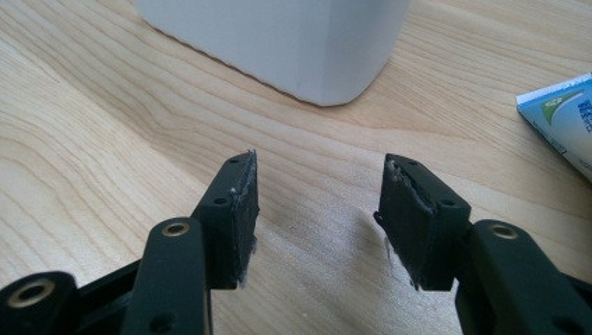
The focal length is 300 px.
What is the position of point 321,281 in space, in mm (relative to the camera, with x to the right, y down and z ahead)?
(9, 40, 105)

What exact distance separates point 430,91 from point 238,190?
0.394ft

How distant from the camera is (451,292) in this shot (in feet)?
0.335

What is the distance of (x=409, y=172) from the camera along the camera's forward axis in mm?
85

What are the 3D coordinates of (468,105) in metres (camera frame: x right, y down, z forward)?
(0.085, -0.030, 0.148)

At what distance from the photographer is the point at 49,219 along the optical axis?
11.6 centimetres

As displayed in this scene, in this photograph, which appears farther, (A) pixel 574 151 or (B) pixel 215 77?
(B) pixel 215 77

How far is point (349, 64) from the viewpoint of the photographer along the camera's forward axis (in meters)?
0.123

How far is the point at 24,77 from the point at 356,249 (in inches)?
7.24

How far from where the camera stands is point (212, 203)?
71 mm

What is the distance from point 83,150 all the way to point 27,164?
2.2 centimetres

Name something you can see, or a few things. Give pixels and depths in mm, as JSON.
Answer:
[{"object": "tube", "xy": [561, 120], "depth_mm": 123}]

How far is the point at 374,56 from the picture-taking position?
13.3 centimetres

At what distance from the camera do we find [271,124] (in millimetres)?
140

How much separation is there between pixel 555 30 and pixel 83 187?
10.38 inches

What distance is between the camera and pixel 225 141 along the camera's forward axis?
0.444ft

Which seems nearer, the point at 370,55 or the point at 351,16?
the point at 351,16
